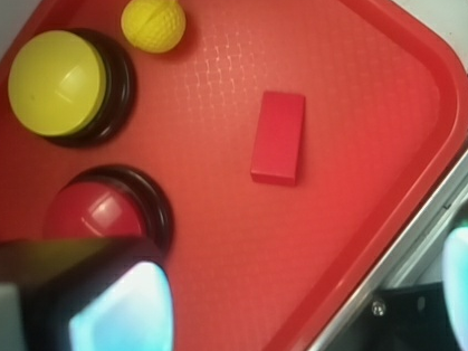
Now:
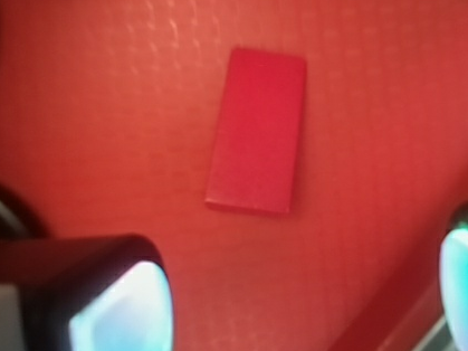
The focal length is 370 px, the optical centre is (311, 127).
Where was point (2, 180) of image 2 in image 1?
[140, 168]
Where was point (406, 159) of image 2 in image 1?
[367, 151]
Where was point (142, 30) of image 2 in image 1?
[215, 84]
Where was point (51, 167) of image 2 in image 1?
[167, 159]
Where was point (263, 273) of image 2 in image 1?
[284, 220]
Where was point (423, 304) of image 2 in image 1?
[378, 237]
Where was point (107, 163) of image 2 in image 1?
[198, 157]
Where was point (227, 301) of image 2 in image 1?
[263, 236]
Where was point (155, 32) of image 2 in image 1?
[222, 85]
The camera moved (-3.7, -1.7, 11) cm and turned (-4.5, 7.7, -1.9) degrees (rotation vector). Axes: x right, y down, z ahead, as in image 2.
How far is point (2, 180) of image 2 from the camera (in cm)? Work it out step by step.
Same point in image 1: (140, 168)
Lens distortion: too large to triangulate
Depth: about 13.9 cm
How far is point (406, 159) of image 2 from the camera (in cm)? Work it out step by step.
Same point in image 1: (367, 151)
Lens distortion: small
Without the rotation = (367, 151) rotated by (4.5, -7.7, 1.9) degrees = (316, 123)
Parallax in x = 316 - 406 = -90 px
Pixels from centre = 316 - 311 = 5 px
Depth = (focal length * move right - pixels from centre * move ahead) / parallax = (370 * (-3.7) - 5 * 11) / (-90) = (-1369 - 55) / (-90) = -1424 / (-90) = 15.8 cm
